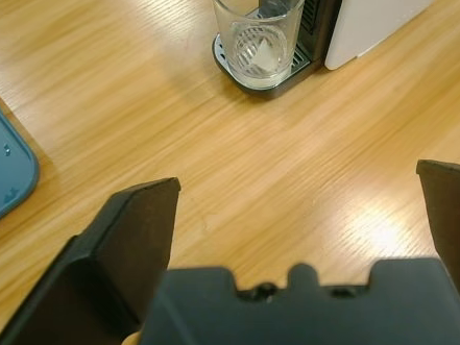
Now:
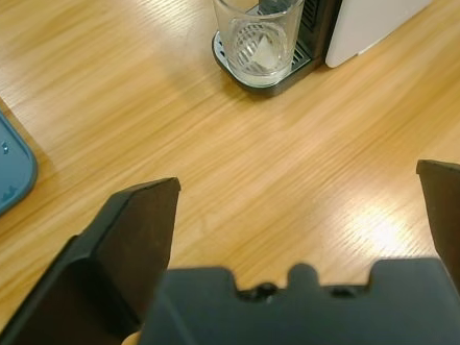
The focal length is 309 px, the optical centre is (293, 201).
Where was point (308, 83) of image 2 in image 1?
[307, 86]
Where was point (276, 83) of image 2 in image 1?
[276, 86]
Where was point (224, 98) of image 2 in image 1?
[225, 100]
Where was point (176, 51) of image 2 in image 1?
[177, 54]
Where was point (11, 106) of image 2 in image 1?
[13, 109]
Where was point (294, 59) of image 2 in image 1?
[294, 62]
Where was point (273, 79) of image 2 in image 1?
[273, 81]
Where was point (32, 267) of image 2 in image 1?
[34, 268]
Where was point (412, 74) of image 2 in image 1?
[411, 76]
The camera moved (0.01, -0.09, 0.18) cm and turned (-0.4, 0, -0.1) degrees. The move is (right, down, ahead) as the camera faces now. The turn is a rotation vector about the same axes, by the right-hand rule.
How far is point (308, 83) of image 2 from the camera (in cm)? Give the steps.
Same point in image 1: (307, 86)
Lens distortion: small
Without the rotation = (307, 86) rotated by (0.4, 0, 0.1) degrees = (307, 84)
Parallax in x = 307 − 308 = -1 px, too small to triangulate
Depth ≈ 33.3 cm
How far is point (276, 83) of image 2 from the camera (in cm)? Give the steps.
Same point in image 1: (276, 86)
Lens distortion: small
Without the rotation = (276, 86) rotated by (0.4, 0, 0.1) degrees = (276, 84)
Parallax in y = 84 − 83 = 1 px, too small to triangulate
Depth ≈ 30.3 cm
